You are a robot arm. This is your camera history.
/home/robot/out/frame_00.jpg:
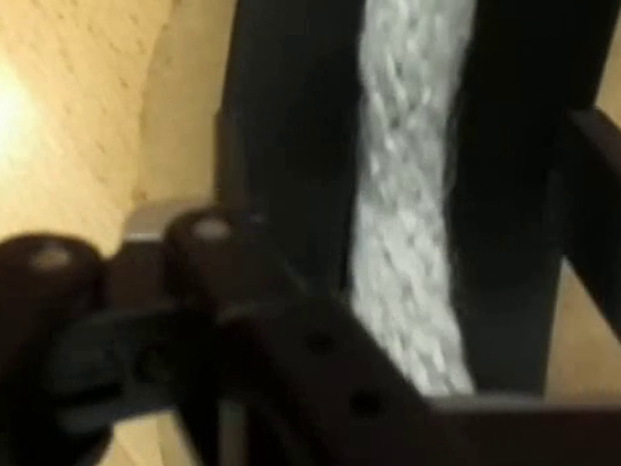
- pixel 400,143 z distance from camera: 7 inches
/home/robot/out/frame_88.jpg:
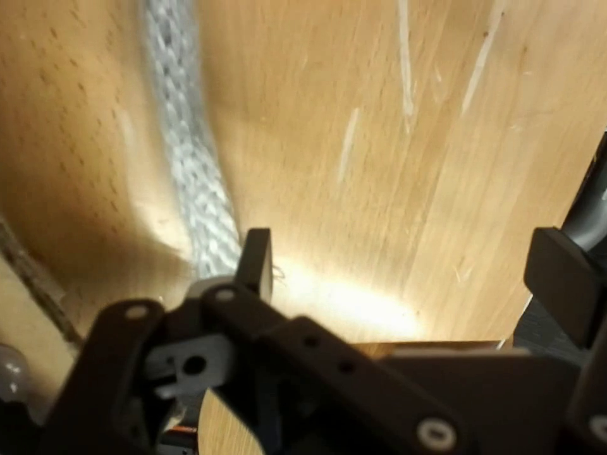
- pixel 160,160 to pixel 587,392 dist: 6 inches
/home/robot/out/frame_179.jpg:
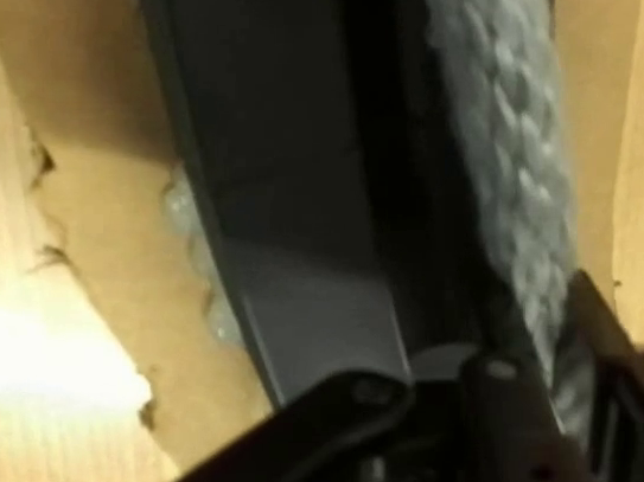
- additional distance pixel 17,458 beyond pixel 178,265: 3 inches
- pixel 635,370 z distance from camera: 5 inches
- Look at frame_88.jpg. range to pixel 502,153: 8 inches
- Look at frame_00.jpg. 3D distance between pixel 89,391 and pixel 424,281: 3 inches
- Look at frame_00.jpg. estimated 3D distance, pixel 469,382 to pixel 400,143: 2 inches
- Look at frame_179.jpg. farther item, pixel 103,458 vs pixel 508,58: pixel 103,458
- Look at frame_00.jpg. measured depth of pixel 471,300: 7 inches
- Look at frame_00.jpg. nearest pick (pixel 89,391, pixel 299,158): pixel 89,391
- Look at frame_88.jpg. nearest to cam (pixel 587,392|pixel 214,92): pixel 587,392
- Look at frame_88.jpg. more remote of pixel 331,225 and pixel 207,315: pixel 331,225
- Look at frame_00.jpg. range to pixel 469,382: 7 inches
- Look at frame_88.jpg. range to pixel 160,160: 7 inches
